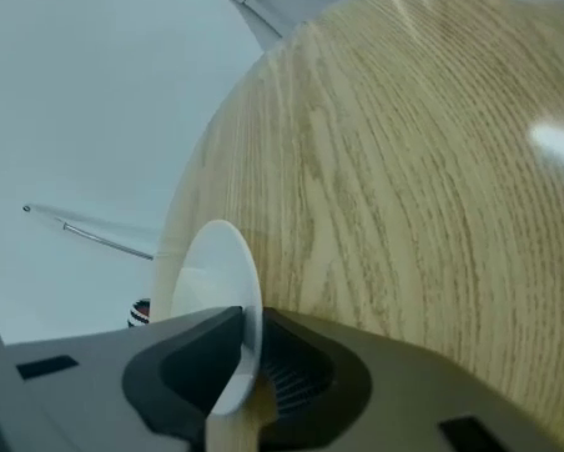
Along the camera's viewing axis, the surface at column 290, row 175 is 120 mm out.
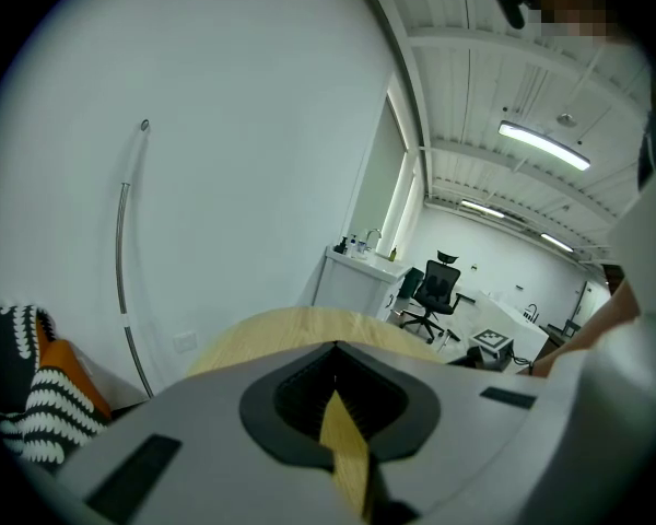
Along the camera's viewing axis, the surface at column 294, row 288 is 980 mm out.
